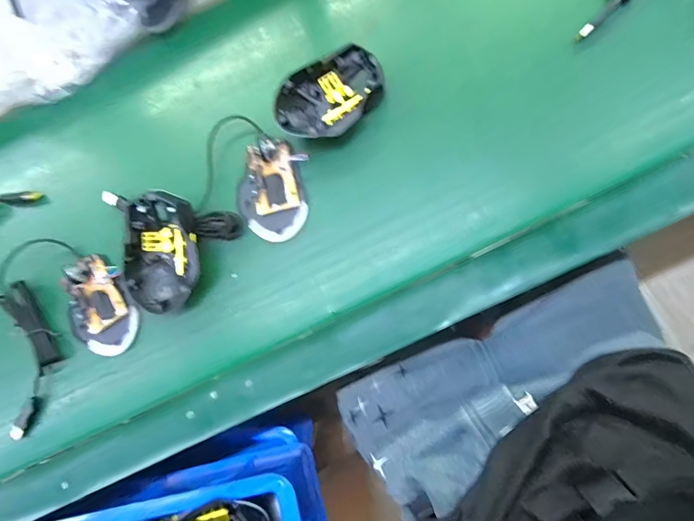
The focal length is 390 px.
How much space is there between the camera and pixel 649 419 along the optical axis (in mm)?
346

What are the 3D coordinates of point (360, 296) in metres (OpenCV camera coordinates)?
(0.013, 0.037, 0.395)

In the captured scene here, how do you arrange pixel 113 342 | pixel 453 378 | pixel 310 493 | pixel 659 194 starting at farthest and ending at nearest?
pixel 310 493 → pixel 453 378 → pixel 113 342 → pixel 659 194

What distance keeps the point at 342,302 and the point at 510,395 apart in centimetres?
18.8

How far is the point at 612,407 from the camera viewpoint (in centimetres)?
35.4

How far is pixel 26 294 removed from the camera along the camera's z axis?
0.425m

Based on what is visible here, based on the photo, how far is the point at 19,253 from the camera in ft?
1.379

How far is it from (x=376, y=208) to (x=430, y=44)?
20.8 cm

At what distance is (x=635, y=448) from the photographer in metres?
0.335

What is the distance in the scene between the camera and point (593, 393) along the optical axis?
360mm

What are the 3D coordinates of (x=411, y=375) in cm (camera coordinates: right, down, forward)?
(7.8, 13.8, 46.9)

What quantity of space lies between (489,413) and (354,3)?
0.463 m

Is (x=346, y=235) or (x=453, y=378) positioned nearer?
(x=346, y=235)

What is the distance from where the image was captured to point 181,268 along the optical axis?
1.269ft

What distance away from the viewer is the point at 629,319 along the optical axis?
1.410 feet

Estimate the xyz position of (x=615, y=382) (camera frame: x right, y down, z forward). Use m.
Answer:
(0.250, 0.113, 0.363)

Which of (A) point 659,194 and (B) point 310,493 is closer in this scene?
(A) point 659,194

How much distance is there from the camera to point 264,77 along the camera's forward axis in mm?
438

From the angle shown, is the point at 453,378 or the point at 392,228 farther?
the point at 453,378

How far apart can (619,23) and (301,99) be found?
1.088 feet

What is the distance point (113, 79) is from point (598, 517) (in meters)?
0.668

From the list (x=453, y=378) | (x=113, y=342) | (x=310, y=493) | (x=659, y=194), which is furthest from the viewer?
(x=310, y=493)

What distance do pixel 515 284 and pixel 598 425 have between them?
141mm
